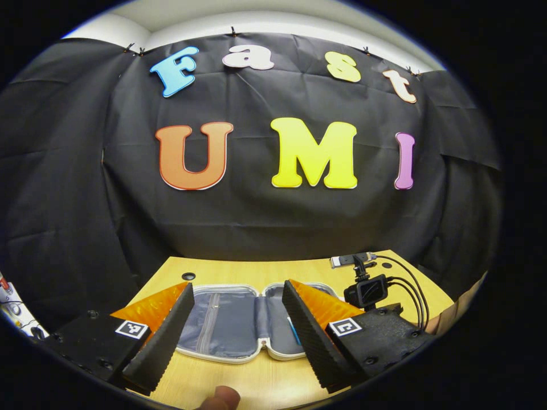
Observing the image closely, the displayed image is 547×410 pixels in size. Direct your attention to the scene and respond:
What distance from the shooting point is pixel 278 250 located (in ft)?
2.259

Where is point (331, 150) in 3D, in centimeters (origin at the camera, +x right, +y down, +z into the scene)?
(23.0, -23.2, 64.0)

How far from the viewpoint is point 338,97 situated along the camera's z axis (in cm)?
61.2

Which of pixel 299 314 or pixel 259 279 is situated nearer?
pixel 299 314

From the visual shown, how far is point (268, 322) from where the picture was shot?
31.6 centimetres

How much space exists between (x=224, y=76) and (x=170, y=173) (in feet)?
1.694

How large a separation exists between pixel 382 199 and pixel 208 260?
0.791m

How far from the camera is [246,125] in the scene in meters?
0.594

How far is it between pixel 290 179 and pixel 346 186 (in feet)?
0.748

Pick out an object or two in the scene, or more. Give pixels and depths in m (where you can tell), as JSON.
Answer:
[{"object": "forearm", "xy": [453, 314]}, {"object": "open suitcase", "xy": [230, 322], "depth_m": 0.317}]

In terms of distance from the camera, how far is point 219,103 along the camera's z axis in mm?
567

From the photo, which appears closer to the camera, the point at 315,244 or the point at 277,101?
the point at 277,101

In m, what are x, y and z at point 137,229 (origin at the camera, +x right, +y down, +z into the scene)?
(-0.558, 0.119, 0.591)

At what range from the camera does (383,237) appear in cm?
75.7

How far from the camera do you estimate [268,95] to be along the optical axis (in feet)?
1.897

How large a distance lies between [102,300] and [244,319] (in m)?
0.678

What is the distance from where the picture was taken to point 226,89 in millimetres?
558
